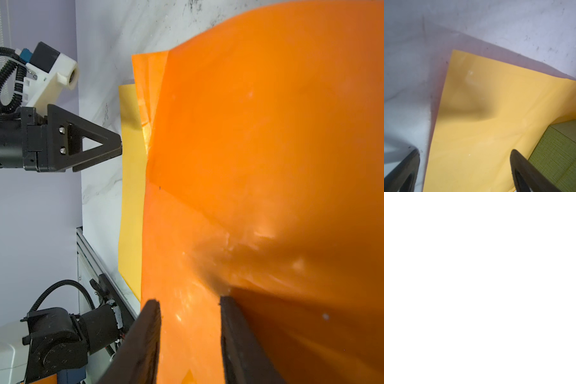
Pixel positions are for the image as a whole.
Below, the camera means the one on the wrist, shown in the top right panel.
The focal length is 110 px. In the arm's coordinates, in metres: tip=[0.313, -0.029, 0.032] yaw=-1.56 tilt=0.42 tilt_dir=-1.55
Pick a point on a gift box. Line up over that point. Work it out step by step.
Gift box: pixel (574, 149)
Where the gripper would land: (459, 141)
Error right in the picture ≈ 0.172 m
Error up in the picture ≈ -0.057 m
Picture right, in the arm's axes = (cos(yaw), sin(yaw)) = (cos(-1.56), sin(-1.56)) = (0.011, -1.000)
Picture up, in the arm's axes = (-sin(yaw), cos(yaw)) = (1.000, 0.011)
Move = error right × picture right + error up × picture up = 0.172 × (0.011, -1.000) + (-0.057) × (1.000, 0.011) = (-0.055, -0.173) m
Goal = tip + move = (0.313, -0.029) + (-0.055, -0.173) = (0.258, -0.202) m
Length of the move = √((-0.055)² + (-0.173)²) = 0.182 m
Lined up before moving (within 0.02 m)? 0.182 ≥ 0.02, so no
